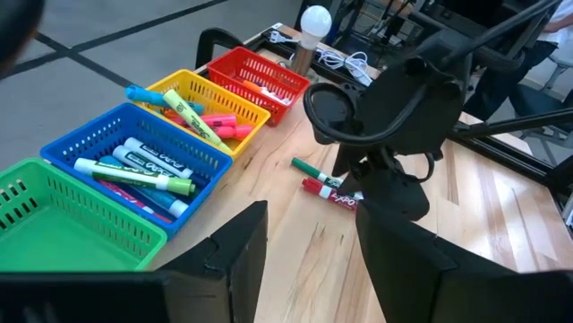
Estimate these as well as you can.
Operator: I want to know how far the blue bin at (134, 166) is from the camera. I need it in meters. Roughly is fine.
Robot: about 0.34 m
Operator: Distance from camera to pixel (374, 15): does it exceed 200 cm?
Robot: yep
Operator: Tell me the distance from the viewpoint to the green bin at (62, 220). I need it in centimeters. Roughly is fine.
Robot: about 29 cm
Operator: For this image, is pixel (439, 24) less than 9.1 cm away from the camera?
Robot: nope
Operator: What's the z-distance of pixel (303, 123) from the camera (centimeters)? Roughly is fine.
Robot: about 53 cm
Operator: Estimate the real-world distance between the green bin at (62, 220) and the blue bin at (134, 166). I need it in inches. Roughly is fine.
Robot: about 3 in
